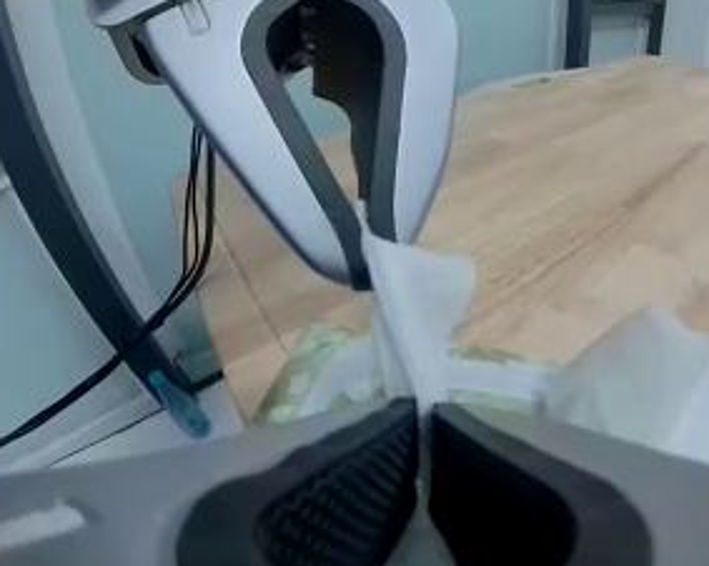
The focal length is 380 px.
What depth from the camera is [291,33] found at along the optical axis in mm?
114

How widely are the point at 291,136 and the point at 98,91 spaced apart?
800 millimetres

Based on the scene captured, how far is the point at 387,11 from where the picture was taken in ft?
0.317

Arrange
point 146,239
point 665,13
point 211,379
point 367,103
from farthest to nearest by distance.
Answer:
point 665,13, point 211,379, point 146,239, point 367,103

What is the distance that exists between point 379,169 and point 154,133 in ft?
2.686

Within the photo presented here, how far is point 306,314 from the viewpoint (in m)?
0.259

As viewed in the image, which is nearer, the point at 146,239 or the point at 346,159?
the point at 346,159

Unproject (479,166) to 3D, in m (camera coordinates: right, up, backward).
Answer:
(0.137, 0.128, -0.388)

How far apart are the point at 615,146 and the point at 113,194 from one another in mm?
928

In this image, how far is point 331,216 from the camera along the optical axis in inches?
3.97

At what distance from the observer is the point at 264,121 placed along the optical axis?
97 millimetres

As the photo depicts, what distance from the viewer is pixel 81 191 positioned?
717 mm

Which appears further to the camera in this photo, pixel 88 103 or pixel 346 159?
pixel 88 103

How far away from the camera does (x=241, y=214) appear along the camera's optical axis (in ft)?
1.270

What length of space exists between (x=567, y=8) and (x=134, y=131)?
153.1cm

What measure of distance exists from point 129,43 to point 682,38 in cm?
253.5

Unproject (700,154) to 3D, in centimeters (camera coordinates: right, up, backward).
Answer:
(42.7, 14.7, -33.3)

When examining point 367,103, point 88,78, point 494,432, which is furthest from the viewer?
point 88,78

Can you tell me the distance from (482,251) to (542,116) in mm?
362

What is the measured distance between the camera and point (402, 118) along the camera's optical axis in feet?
0.326

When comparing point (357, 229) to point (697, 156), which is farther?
point (697, 156)

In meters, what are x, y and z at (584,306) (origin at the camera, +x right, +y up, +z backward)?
(0.145, -0.019, -0.215)

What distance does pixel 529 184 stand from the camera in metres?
0.342
